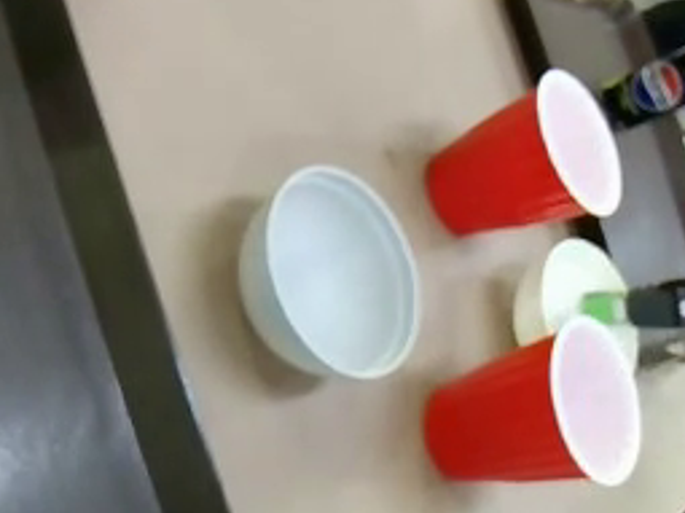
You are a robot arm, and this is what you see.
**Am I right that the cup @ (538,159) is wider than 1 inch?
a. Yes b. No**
a.

